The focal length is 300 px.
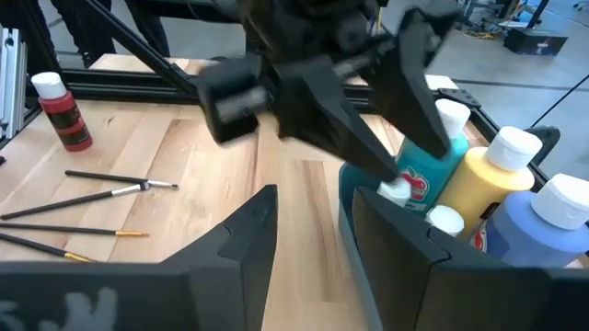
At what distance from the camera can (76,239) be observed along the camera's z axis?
0.301 meters

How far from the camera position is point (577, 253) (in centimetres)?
17.8

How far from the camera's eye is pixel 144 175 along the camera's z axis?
0.376 metres

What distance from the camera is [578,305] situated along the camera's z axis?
0.035m

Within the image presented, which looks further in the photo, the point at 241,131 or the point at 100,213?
the point at 100,213

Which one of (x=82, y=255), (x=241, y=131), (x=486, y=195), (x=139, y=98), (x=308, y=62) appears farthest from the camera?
(x=139, y=98)

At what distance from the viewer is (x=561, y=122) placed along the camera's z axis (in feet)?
7.655

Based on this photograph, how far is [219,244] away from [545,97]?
3.517 m

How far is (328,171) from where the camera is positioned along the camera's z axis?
1.347ft

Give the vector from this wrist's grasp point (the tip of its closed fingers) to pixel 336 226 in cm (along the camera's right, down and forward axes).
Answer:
(4.0, 5.0, 23.3)

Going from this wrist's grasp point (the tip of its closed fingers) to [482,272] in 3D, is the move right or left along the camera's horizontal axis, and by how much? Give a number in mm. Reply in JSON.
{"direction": "right", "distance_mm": 17}

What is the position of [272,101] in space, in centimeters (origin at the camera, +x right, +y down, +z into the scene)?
(-1.1, -3.8, 17.6)

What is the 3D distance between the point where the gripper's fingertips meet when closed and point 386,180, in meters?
0.067

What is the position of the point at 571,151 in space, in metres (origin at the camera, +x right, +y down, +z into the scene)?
(1.931, -0.108, 2.037)

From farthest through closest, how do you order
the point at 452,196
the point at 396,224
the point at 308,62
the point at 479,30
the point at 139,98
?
the point at 479,30 > the point at 139,98 > the point at 452,196 > the point at 308,62 > the point at 396,224

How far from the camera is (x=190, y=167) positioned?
0.394 meters

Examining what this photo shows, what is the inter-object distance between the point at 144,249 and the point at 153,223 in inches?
1.25

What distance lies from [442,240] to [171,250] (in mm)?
291

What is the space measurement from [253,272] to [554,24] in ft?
17.861

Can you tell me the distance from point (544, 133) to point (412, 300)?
0.542 meters

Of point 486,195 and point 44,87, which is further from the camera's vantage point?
point 44,87

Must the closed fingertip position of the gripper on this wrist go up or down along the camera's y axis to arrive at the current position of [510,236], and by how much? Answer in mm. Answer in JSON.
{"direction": "down", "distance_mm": 27}

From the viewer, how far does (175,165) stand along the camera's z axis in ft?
1.287

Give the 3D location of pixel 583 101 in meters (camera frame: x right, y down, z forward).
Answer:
(2.598, -0.583, 2.641)

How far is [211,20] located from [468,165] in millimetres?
768

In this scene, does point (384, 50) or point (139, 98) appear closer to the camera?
point (384, 50)

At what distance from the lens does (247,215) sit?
0.266 ft
